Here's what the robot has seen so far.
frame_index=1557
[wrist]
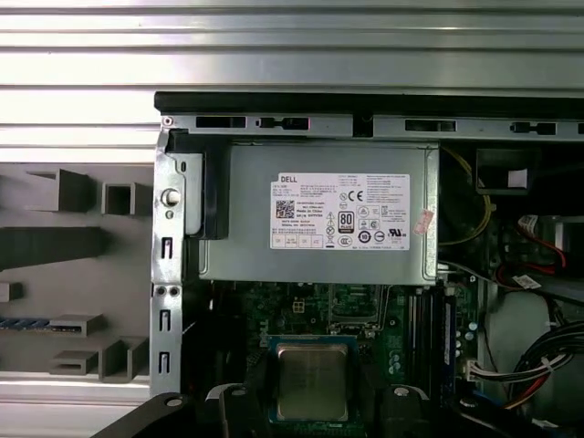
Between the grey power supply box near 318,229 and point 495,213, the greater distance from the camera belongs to point 495,213.
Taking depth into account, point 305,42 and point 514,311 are 0.339 m apart.
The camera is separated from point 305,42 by 0.363 m.
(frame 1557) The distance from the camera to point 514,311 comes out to 0.352 m.
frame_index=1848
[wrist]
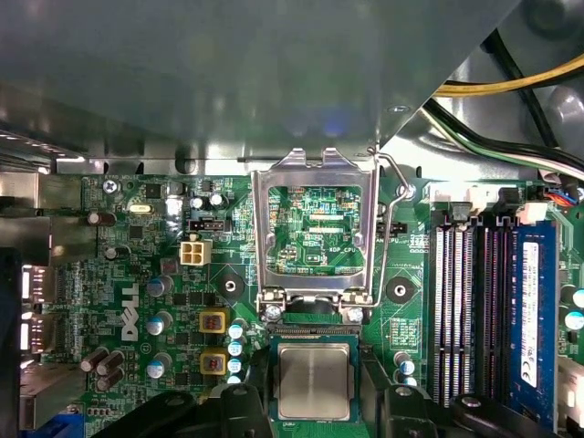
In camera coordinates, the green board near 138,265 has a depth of 0.164 m.
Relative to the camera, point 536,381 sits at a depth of 0.131 m.
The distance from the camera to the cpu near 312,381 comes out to 0.152 m.
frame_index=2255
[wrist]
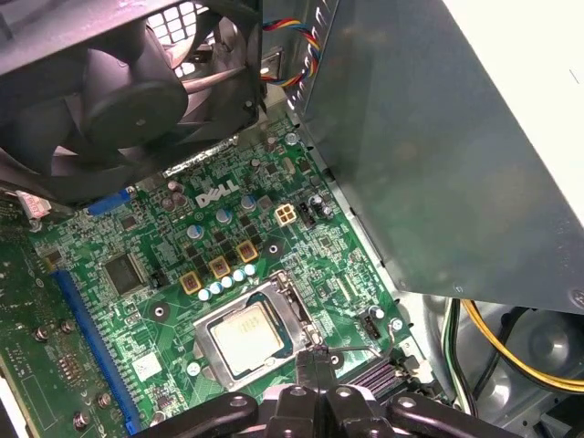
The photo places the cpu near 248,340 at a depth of 0.206 m.
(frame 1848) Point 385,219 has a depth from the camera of 0.154 m.
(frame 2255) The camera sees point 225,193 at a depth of 0.222 m.
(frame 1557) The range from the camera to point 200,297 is 0.245 m.
